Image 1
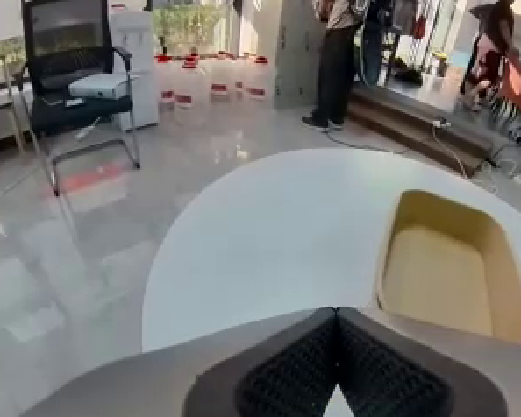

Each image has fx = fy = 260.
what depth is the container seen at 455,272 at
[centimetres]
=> 19 cm
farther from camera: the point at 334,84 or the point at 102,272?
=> the point at 334,84
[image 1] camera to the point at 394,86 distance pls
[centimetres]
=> 265 cm
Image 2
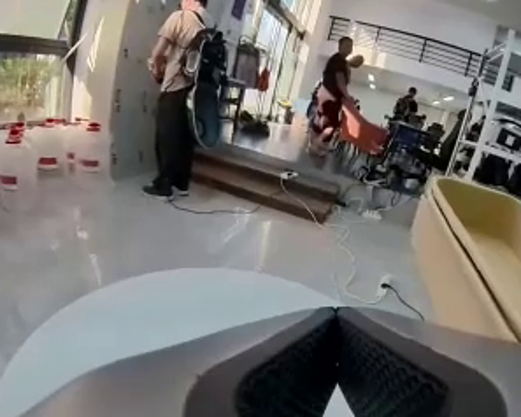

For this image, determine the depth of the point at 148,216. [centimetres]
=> 184 cm
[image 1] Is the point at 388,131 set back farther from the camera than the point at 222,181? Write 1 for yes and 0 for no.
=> 1
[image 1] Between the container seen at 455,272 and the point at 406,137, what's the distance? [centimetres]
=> 212 cm
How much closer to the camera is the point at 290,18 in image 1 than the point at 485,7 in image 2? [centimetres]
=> 130 cm
